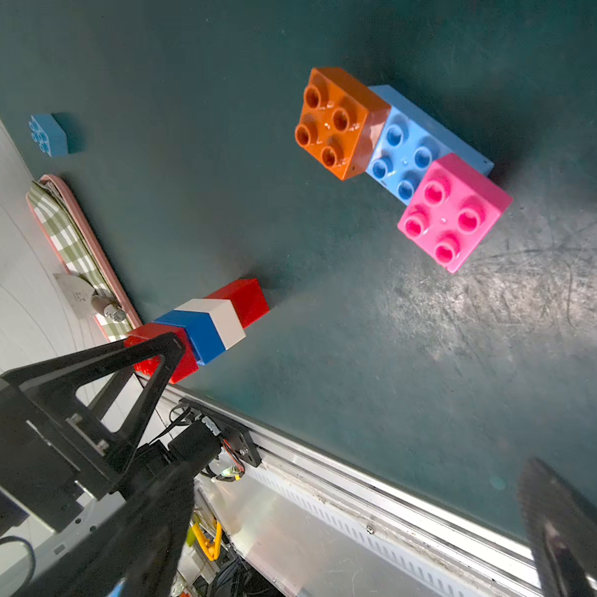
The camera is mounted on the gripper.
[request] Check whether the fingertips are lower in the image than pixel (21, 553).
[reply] no
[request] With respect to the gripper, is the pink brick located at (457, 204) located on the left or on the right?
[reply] right
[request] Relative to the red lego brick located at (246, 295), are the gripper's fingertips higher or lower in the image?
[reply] lower
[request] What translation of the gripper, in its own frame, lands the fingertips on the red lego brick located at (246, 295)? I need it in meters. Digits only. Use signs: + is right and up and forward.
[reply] (-0.086, -0.041, 0.195)
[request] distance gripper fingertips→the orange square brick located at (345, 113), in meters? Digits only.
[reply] 0.127
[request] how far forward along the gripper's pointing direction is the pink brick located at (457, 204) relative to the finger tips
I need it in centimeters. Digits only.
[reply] 6.8
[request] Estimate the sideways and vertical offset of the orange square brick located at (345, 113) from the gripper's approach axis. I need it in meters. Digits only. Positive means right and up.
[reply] (-0.001, 0.089)
